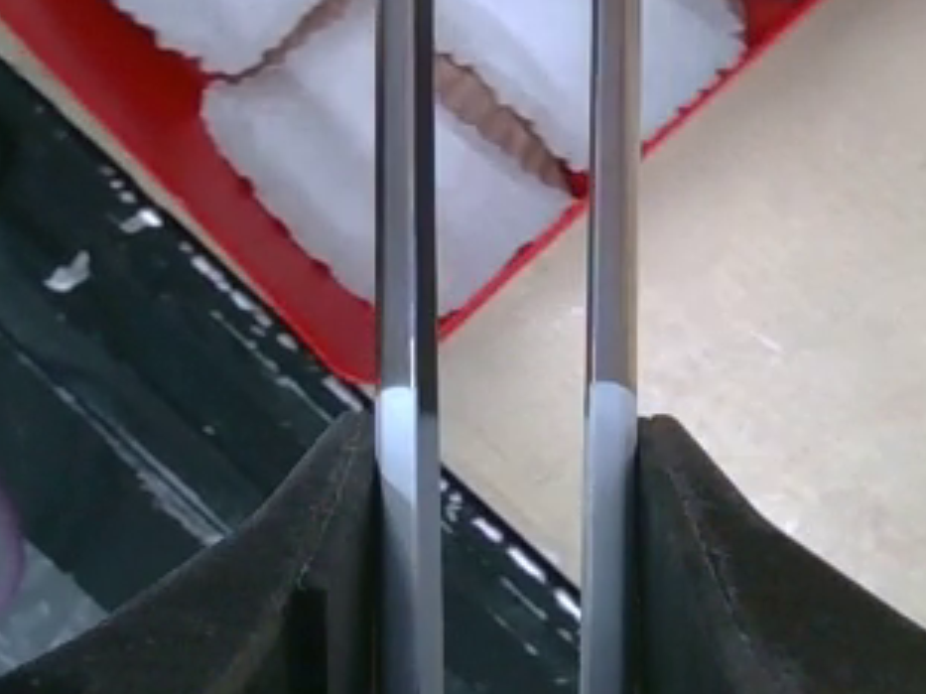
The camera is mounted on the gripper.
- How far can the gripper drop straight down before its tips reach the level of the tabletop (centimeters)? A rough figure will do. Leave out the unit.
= 19
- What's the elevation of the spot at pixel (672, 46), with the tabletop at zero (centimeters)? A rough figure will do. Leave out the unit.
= 2
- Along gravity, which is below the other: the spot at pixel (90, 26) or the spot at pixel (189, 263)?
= spot at pixel (189, 263)
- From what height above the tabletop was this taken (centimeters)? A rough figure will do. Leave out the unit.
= 33
